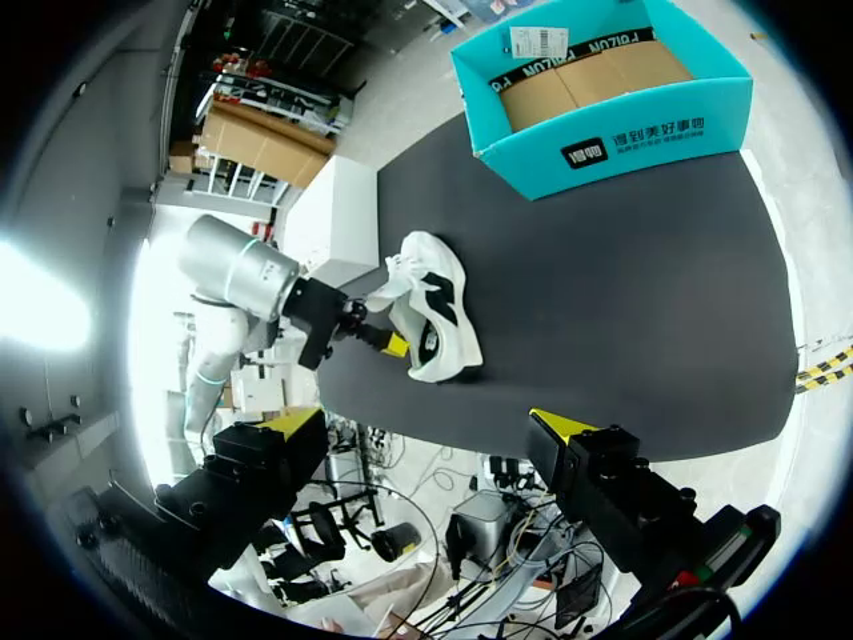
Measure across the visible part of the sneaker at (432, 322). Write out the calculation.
Real size ≈ 23.6 cm
Opposite edges: (398, 253), (459, 375)
Apparent size = √((459 − 398)² + (375 − 253)²) = 136 px
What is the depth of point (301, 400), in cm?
307.8
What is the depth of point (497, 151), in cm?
29.1
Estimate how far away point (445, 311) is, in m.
0.45
